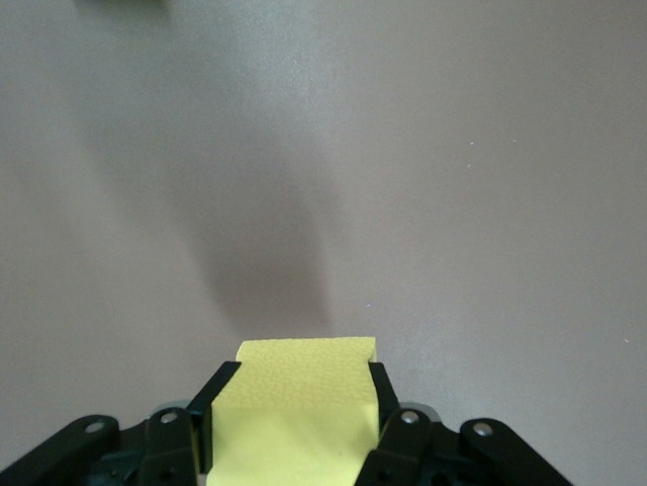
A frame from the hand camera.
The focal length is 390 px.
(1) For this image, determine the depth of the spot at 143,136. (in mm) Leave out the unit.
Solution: 258
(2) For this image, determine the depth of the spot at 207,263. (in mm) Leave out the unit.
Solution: 265
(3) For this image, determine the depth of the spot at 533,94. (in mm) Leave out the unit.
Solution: 257
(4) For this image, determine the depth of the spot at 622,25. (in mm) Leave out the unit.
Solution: 254
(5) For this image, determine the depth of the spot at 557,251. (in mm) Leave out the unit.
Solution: 266
